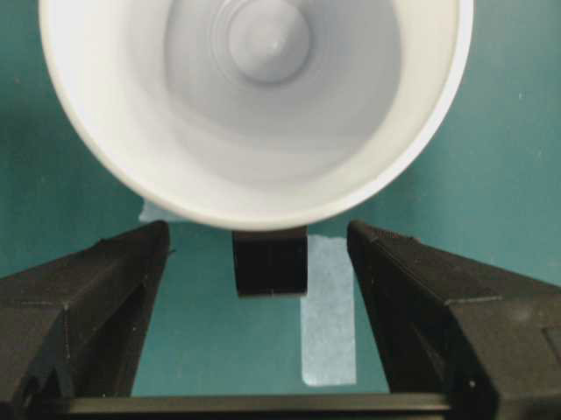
**Question:** What's the straight distance from point 193,180 over to point 88,260? (Unit: mm) Just the number.
**Answer:** 28

**Question:** What's the straight distance from point 145,65 over to point 61,93? (Unit: mm) Just the number.
**Answer:** 33

**Question:** What's the straight distance from point 159,346 over to point 32,180? (Unit: mm) Just the number.
**Answer:** 73

**Question:** How much distance separates the camera from point 159,346? (Unit: mm) Just the number.
**Answer:** 188

**Question:** distance camera point 88,260
(Unit: mm) Just the number.
**Answer:** 111

**Question:** Which has the larger depth value, point 32,180 or point 193,180?
**Answer:** point 32,180

**Question:** Give the range difference of point 64,151 relative to point 145,65. (Unit: mm) Just the number.
**Answer:** 60

**Question:** What's the z-distance of point 61,93 from the camera? (Unit: mm) Just the number.
**Answer:** 106

